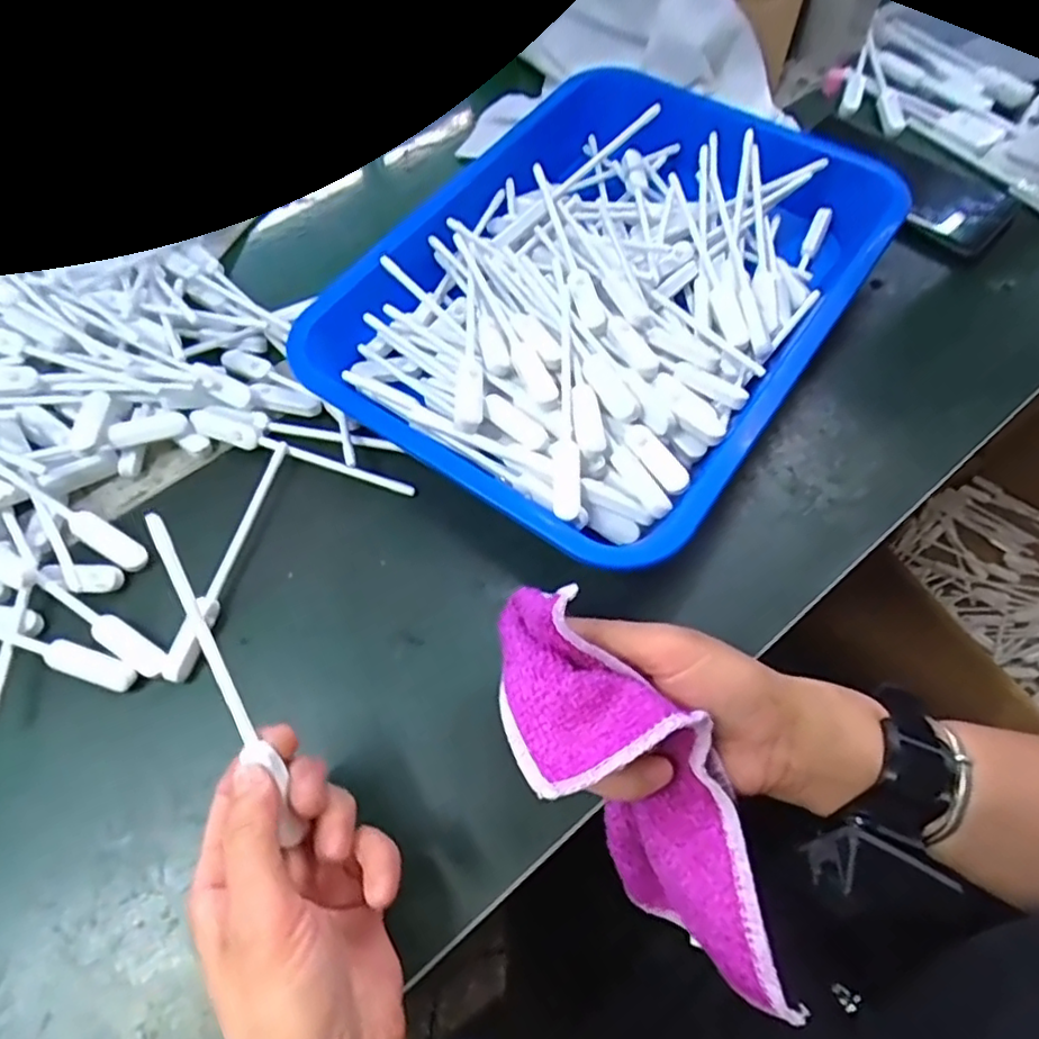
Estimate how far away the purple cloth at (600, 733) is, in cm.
29.5
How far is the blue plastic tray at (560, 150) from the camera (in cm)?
45.8
